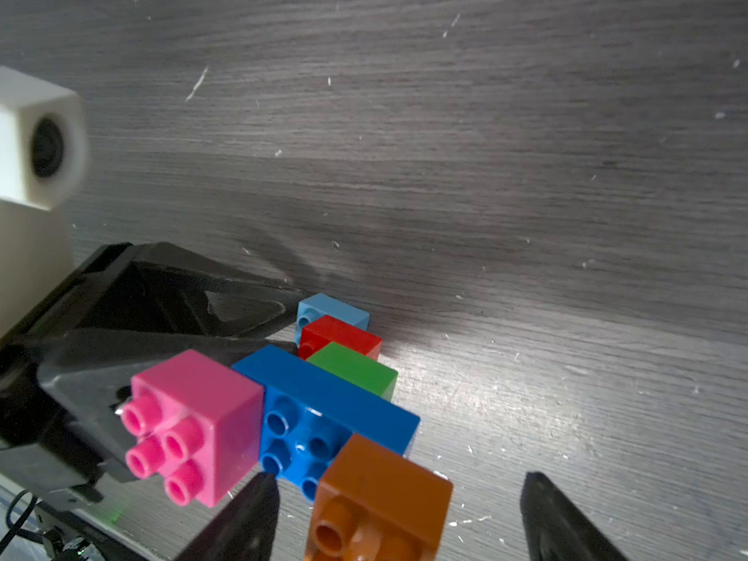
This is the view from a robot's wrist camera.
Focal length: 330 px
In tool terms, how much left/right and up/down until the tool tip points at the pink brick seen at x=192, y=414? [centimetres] Left: 6.0 cm / up: 2.1 cm
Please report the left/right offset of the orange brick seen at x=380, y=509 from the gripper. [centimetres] Left: 0.8 cm
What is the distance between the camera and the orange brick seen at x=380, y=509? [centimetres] 7.9 cm
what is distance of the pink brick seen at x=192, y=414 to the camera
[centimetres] 9.0 cm
